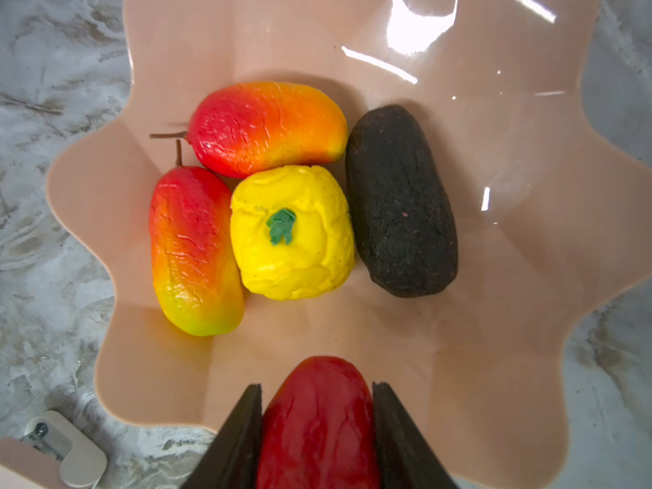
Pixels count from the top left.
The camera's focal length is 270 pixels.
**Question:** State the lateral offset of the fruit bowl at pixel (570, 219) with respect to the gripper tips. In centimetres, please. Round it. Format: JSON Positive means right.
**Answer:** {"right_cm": 11}

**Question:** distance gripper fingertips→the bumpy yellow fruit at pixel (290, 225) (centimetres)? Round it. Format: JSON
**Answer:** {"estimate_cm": 6}

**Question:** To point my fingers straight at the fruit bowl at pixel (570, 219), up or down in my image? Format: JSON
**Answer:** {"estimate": "up"}

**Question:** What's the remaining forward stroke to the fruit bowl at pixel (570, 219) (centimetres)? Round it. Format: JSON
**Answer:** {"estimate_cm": 5}

